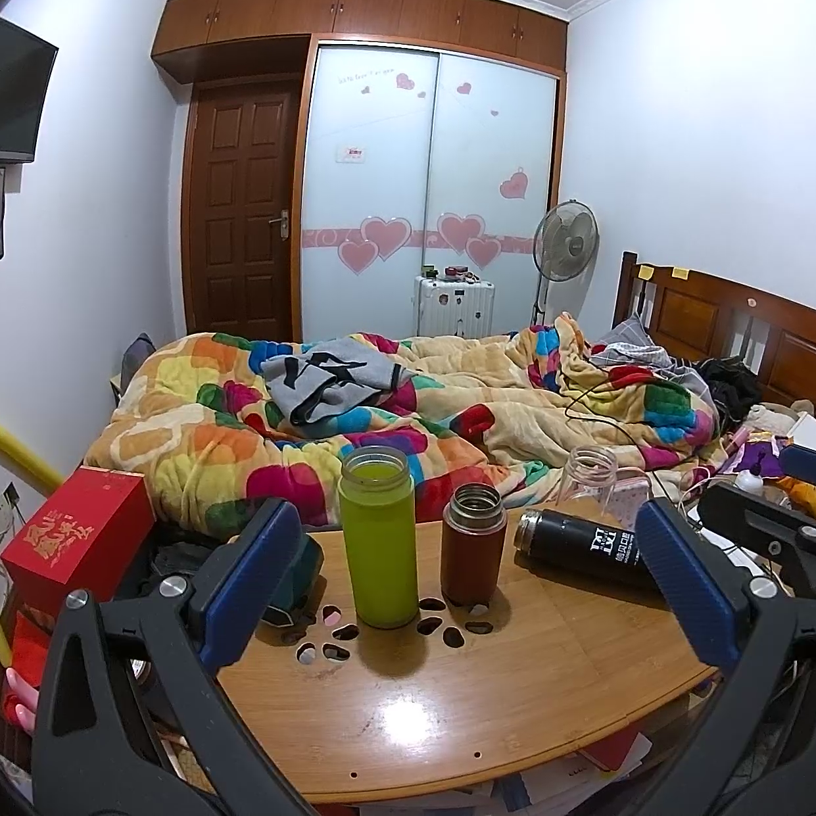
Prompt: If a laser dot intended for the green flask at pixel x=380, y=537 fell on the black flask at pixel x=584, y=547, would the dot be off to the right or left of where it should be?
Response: right

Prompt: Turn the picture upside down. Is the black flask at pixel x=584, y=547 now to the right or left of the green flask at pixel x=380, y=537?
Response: left

